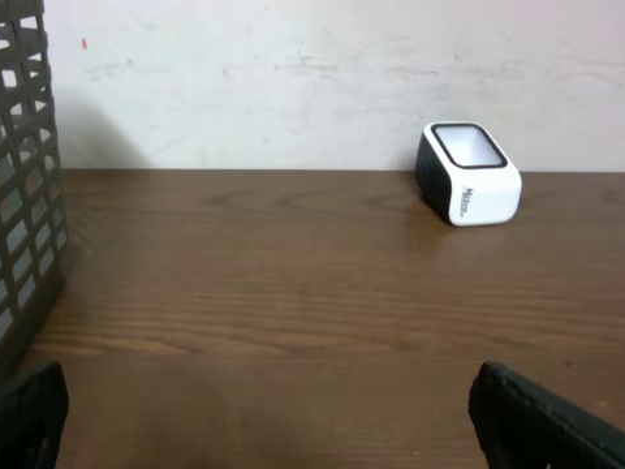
right of the claw: the scanner? Return a boolean.
true
Moving forward 20 centimetres along where it's aimed, does the hand stay short of the scanner? Return a boolean.
true
